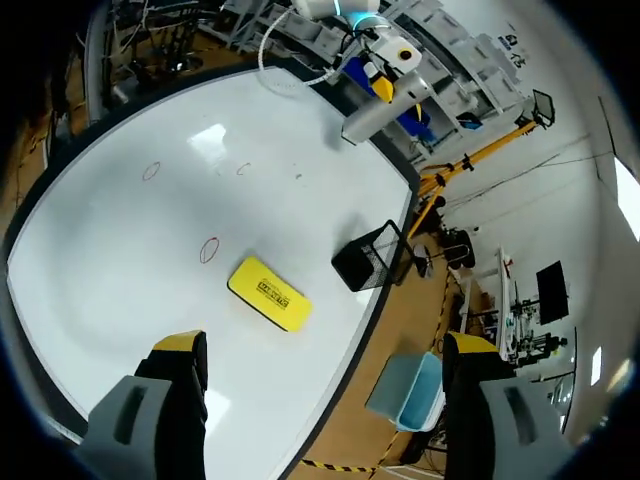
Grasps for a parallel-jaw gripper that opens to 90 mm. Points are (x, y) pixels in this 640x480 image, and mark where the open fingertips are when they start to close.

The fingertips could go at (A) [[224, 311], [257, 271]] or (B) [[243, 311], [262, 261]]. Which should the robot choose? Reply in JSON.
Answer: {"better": "B", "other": "finger_hits_object"}

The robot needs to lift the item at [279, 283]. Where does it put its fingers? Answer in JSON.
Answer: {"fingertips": [[252, 319], [281, 277]]}

